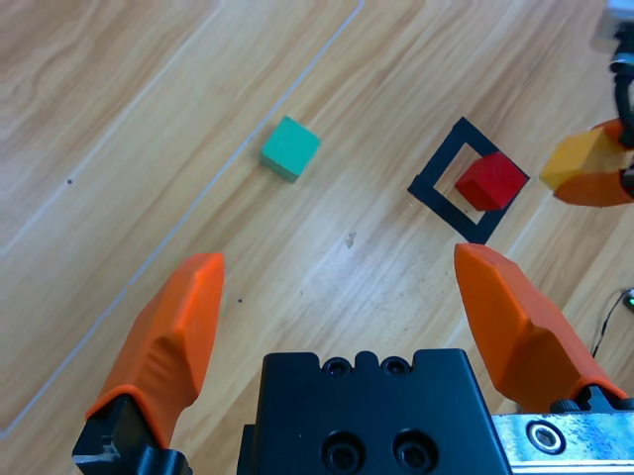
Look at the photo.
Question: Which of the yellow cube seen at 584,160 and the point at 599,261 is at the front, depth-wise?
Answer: The yellow cube seen at 584,160.

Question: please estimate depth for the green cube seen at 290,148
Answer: 34.0 centimetres.

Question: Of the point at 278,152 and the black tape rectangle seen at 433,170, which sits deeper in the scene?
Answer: The black tape rectangle seen at 433,170.

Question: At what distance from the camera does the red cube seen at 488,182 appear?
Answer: 37.1 centimetres.

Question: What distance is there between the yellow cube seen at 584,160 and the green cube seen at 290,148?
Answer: 23.1 centimetres.

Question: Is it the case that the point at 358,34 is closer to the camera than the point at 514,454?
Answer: No.

